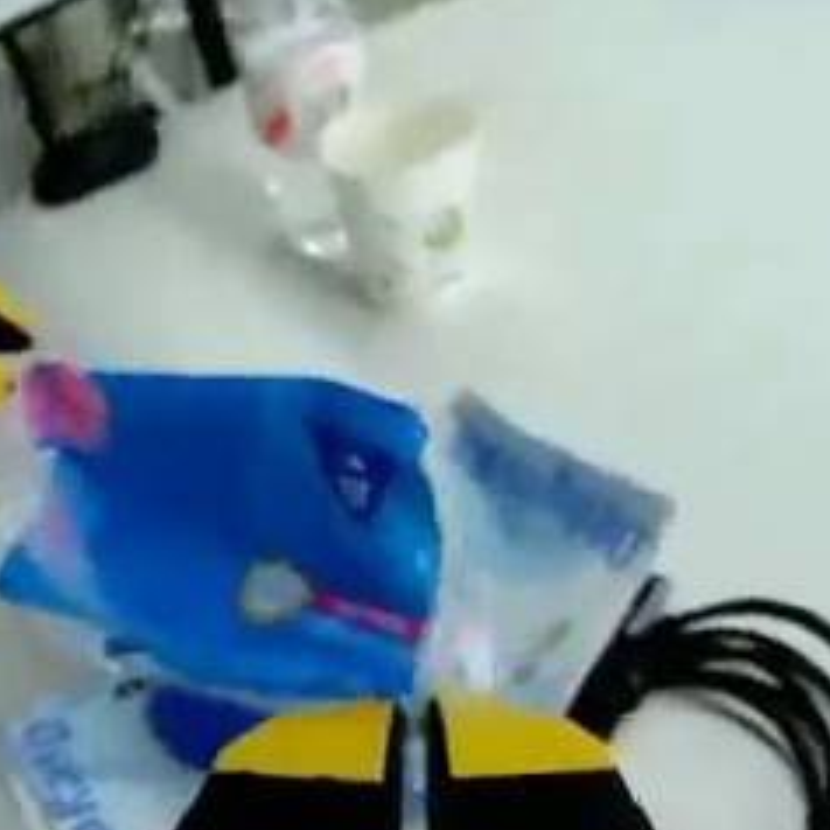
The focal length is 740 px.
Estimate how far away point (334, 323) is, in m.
0.34
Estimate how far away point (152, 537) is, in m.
0.15
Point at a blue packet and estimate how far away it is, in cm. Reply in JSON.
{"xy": [236, 523], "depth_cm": 14.0}
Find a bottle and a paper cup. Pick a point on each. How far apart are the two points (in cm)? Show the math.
Bottle: pixel (299, 33), depth ≈ 29.5 cm
Paper cup: pixel (422, 204), depth ≈ 29.0 cm
Gap in the image plane ≈ 9.4 cm
Depth gap = 29.5 - 29.0 = 0.5 cm
Total distance = √(gap in the image plane² + depth gap²) = √(9.4² + 0.5²) = 9.4 cm
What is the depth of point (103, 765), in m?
0.19
